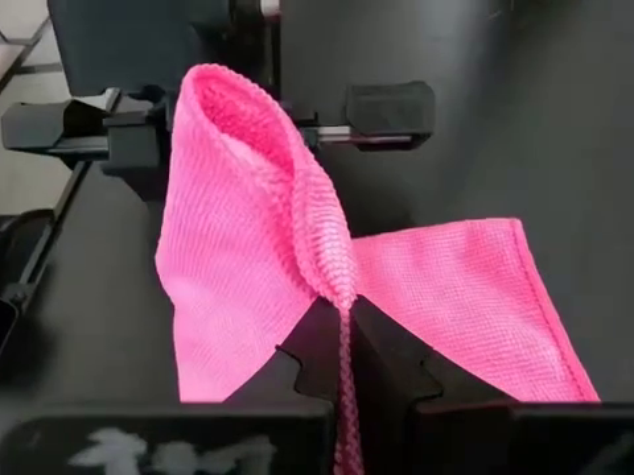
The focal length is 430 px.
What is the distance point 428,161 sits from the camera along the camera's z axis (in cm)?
23.7

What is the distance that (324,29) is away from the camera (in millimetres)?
318

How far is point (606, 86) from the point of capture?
24.4 cm

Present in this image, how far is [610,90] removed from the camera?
0.794 feet

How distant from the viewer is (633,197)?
0.21 meters

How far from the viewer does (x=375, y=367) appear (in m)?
0.07

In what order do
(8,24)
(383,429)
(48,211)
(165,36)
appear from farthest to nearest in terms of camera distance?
(8,24) > (48,211) > (165,36) > (383,429)

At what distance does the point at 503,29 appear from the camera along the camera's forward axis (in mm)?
284

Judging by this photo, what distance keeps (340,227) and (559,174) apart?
16.2 centimetres

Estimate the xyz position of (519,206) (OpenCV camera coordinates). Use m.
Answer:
(0.099, -0.015, 0.213)

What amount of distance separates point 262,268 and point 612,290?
0.16 m

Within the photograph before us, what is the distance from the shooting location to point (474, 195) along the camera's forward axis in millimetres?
221

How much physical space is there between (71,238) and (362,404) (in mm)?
230

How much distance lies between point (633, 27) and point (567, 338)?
210 mm

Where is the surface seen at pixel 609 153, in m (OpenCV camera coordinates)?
(0.147, -0.042, 0.221)

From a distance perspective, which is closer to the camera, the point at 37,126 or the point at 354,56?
the point at 37,126

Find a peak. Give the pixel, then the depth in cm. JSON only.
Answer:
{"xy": [219, 86], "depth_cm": 11.5}

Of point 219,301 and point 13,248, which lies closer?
point 219,301
